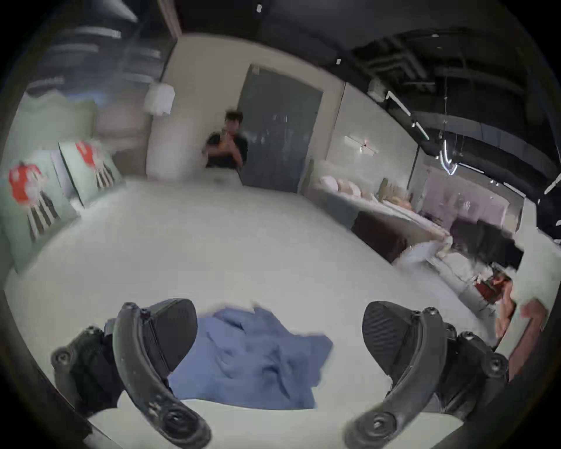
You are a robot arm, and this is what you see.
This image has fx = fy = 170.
Comparing how far the spot at pixel (326, 123) and the spot at pixel (252, 240) are from the camera, the farther is the spot at pixel (326, 123).
A straight line from the spot at pixel (398, 132) to the spot at pixel (307, 129) would be 2.96 meters long.
The camera is separated from the spot at pixel (212, 153) by 1.56 meters.
The distance of the spot at pixel (212, 153) from the spot at pixel (168, 113) is about 1.48 meters.
The camera sees the spot at pixel (168, 113) at a depth of 1.84 meters.
The spot at pixel (398, 132) is farther from the camera than the spot at pixel (179, 113) by 1.50 meters.
